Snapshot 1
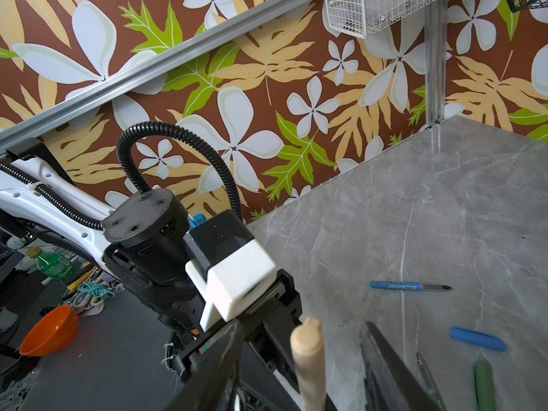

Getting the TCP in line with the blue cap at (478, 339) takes 23.6 centimeters right and 19.4 centimeters down.
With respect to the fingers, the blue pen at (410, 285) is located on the right.
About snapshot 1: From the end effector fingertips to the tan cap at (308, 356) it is 1.2 centimeters.
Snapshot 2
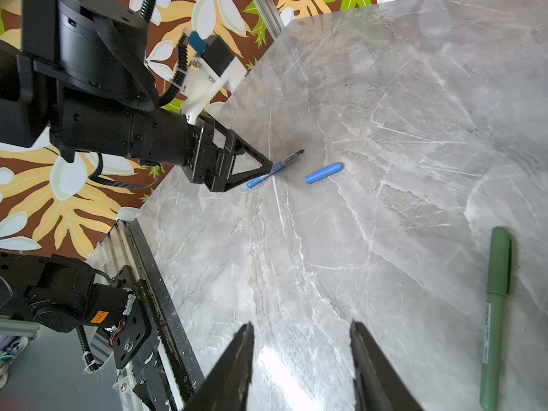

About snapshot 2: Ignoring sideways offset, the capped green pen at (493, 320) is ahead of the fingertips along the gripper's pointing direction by 6.4 centimeters.
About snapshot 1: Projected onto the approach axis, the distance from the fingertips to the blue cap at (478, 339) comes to 13.0 centimeters.
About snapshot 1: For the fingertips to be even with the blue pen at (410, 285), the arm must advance 21.9 centimeters.
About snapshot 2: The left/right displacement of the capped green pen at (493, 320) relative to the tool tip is 15.9 centimeters right.
